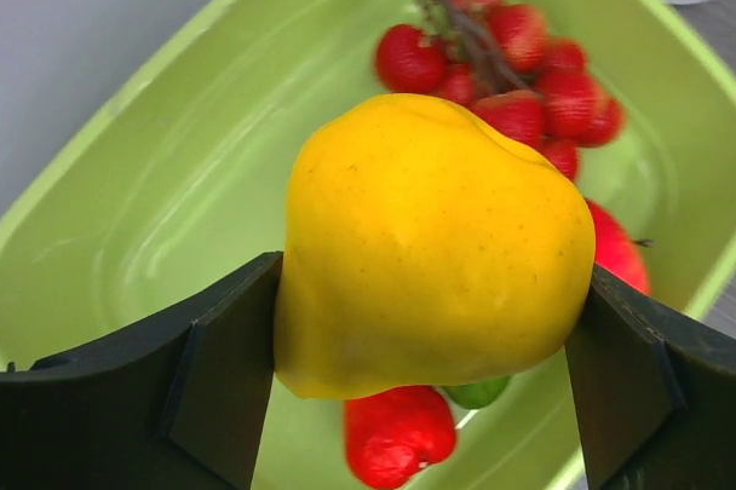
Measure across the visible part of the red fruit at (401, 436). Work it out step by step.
True span: about 5.7 cm
Opposite edges: (345, 451), (453, 423)
Span in pixels = sqrt((453 - 345)^2 + (451 - 423)^2) = 112 px
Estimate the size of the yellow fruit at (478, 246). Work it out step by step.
True span: about 6.7 cm
Opposite edges: (285, 246), (593, 246)
Span in pixels = 593 - 285 = 308 px
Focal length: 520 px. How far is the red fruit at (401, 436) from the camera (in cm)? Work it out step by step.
Depth = focal length * true span / span in pixels = 520 * 5.7 / 112 = 26.5 cm
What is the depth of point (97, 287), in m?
0.29
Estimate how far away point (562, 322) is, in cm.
10.9
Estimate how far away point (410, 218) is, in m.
0.10
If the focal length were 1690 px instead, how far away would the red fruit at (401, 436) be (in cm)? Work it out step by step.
Depth = focal length * true span / span in pixels = 1690 * 5.7 / 112 = 86.0 cm
